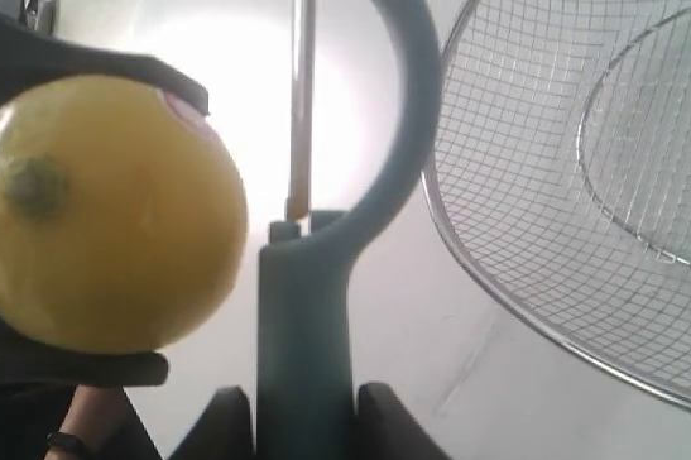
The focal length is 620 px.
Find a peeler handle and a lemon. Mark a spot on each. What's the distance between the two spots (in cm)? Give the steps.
Peeler handle: at (307, 418), depth ≈ 10.4 cm
Lemon: at (100, 212), depth ≈ 10.5 cm
Difference across the image ≈ 4.9 cm
Depth difference = 10.5 − 10.4 = 0.1 cm
Distance = √(difference across the image² + depth difference²) = √(4.9² + 0.1²) = 4.9 cm
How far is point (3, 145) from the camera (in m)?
0.105
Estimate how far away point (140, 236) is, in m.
0.107
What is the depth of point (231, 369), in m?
0.544
